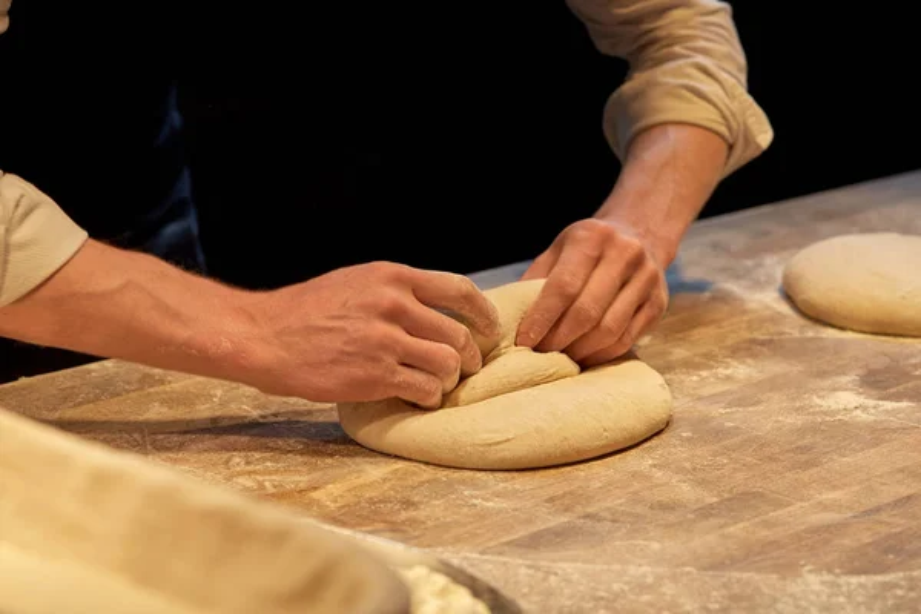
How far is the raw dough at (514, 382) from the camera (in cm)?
150.4
